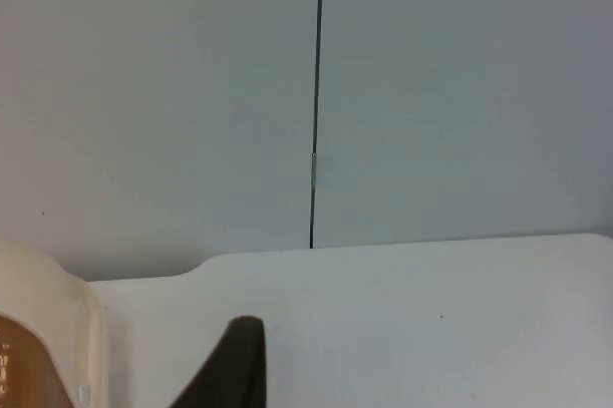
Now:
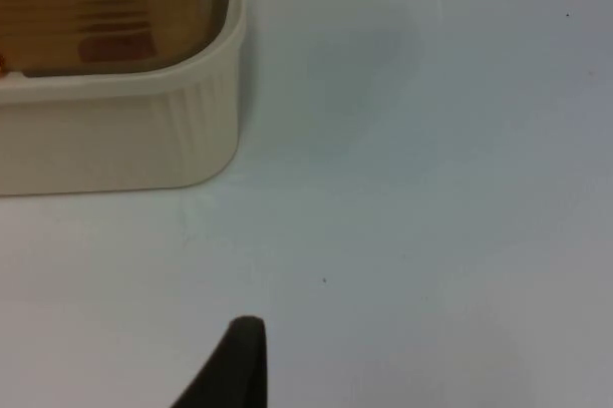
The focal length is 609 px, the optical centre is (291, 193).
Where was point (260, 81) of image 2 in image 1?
out of view
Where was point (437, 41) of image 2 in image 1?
[320, 366]
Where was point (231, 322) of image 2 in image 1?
on the gripper
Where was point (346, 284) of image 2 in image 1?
out of view
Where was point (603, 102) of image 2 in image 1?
out of view
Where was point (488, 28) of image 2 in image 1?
[367, 342]
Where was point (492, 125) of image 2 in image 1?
out of view
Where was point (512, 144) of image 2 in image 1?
out of view
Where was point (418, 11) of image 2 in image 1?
[298, 325]
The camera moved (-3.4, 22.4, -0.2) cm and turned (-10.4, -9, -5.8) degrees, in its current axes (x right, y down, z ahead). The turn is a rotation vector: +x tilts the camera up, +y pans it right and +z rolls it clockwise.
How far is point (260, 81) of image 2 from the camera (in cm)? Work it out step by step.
Match in image 1: out of view, so can't triangulate
Depth by eye ≈ 59.6 cm
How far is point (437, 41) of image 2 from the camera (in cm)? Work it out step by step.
Match in image 1: (320, 366)
Lens distortion: small
Without the rotation = (320, 366) rotated by (10.4, 9, 5.8) degrees = (403, 260)
Shift in y = 260 - 41 = 219 px
Pixels from centre = 260 - 193 = 67 px
Depth = (focal length * move down - pixels from centre * move ahead) / shift = (609 * 22.4 - 67 * (-0.2)) / 219 = (13641.6 - (-13.4)) / 219 = 13655 / 219 = 62.4 cm
